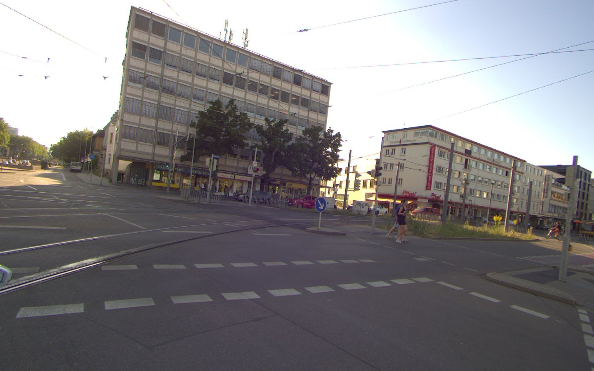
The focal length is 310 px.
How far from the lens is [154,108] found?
36318 mm

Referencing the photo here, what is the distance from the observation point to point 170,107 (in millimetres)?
37236

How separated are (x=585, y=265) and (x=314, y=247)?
13552mm

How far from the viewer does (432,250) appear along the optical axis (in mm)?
11505

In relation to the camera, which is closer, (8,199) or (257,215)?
(8,199)

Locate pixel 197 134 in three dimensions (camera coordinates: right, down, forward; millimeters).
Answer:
(-12413, -7064, 37577)

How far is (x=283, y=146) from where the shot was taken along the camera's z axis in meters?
37.9

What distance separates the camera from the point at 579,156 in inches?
347

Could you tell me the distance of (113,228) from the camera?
25.7 feet

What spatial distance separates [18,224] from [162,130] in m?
32.7

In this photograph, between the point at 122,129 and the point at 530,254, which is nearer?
the point at 530,254

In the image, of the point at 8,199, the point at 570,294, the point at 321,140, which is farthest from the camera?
the point at 321,140

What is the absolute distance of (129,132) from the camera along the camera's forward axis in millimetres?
35085

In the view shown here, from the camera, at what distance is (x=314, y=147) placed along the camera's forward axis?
43305mm

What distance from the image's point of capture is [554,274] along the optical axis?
390 inches

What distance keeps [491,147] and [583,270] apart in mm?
63294

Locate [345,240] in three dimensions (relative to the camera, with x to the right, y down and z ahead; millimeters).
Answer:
(1716, 1634, 11060)

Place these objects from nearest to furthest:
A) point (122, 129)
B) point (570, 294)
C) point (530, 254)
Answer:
point (570, 294) → point (530, 254) → point (122, 129)

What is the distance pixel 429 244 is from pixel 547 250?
35.8 feet

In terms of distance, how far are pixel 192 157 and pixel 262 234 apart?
2848 centimetres

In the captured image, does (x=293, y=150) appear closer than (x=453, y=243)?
No

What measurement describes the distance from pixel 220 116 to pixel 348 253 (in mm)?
30000

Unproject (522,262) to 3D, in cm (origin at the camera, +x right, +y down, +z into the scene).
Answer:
(878, 258, 1194)
